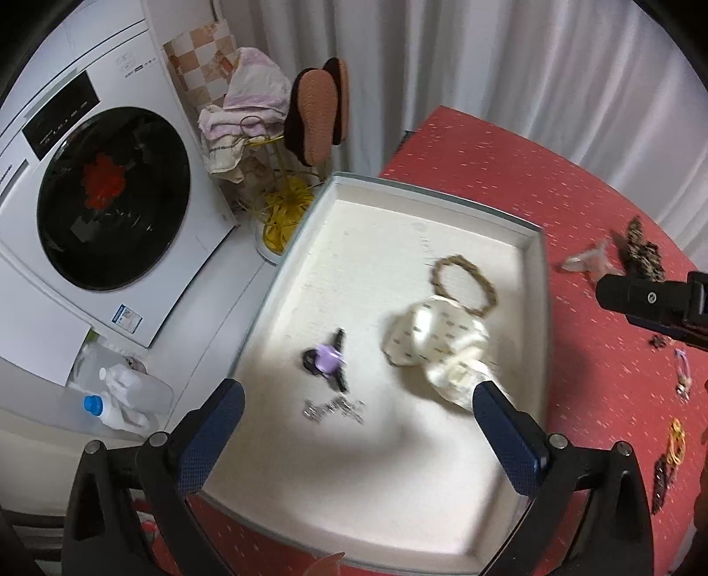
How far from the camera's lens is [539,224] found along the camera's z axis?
0.255 m

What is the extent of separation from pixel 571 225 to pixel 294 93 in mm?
523

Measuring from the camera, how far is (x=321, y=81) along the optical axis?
40.1 cm

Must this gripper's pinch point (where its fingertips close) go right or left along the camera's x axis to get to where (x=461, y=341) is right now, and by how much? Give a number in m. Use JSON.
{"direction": "right", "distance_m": 0.056}

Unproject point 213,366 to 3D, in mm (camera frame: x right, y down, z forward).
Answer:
(-455, 200, 765)

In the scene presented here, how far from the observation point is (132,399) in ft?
1.756

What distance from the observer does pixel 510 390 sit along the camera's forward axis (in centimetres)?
17.8

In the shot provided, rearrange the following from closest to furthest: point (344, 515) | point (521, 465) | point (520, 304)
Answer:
point (521, 465) < point (344, 515) < point (520, 304)

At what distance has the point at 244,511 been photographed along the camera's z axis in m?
0.132

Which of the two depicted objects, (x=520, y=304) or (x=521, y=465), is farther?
(x=520, y=304)

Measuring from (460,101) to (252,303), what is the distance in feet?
2.791

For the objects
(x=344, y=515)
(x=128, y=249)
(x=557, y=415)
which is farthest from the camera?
(x=128, y=249)

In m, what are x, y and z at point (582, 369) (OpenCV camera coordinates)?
(0.206, 0.060, 0.182)

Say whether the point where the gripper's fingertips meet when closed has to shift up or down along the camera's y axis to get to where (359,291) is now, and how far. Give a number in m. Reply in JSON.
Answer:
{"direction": "up", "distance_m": 0.044}

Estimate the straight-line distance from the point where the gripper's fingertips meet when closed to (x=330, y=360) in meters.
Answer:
0.042

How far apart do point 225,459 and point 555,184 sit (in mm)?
501

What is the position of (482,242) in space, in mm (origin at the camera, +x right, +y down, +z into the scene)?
(120, -59, 238)

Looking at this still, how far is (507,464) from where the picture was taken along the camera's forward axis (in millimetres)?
70

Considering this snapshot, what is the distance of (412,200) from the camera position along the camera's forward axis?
239 mm

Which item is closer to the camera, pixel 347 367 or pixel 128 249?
pixel 347 367

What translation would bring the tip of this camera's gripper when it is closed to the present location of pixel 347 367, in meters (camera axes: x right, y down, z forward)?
(-0.007, 0.011, 0.061)

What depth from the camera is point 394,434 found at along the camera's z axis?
6.67 inches

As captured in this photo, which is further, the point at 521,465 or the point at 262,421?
the point at 262,421

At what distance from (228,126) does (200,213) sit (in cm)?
40.6

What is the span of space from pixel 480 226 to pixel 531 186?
152mm

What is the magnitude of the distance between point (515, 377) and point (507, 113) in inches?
26.02

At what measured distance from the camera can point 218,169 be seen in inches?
19.86
